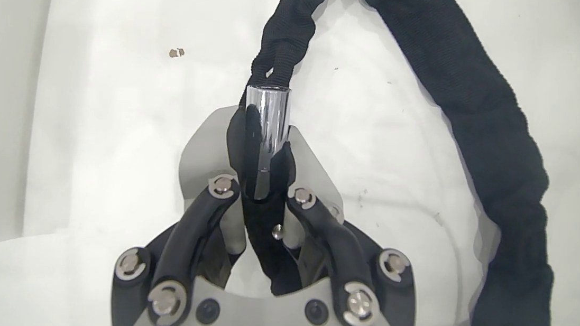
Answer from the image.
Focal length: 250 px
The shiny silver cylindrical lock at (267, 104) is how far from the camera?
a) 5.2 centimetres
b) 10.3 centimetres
b

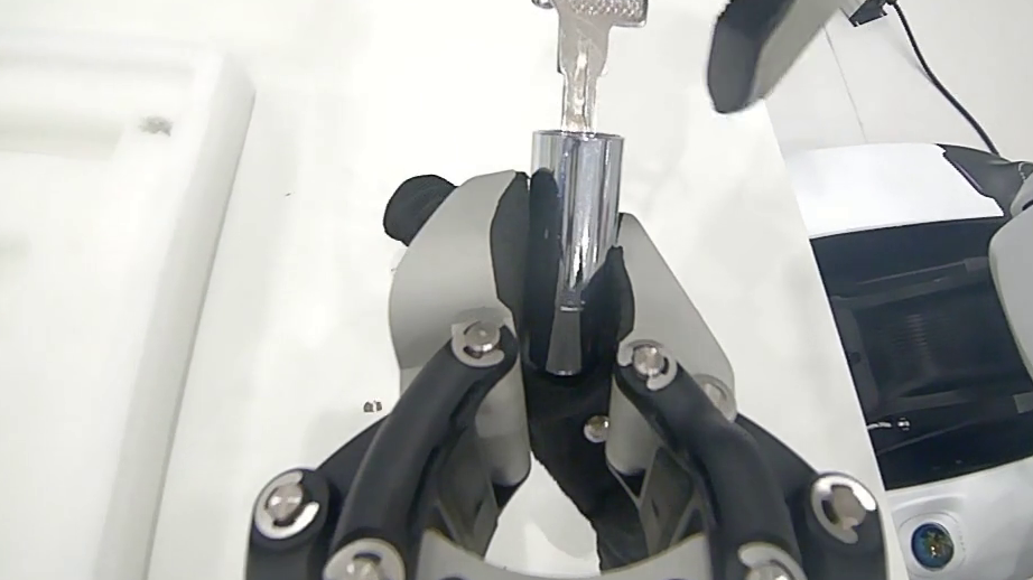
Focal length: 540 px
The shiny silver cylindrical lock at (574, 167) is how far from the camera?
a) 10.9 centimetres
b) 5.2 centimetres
a

